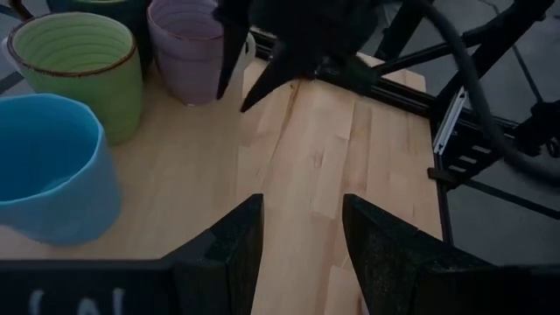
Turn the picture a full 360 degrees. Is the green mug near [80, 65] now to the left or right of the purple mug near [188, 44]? left
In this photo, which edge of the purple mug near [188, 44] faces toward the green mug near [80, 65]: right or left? left
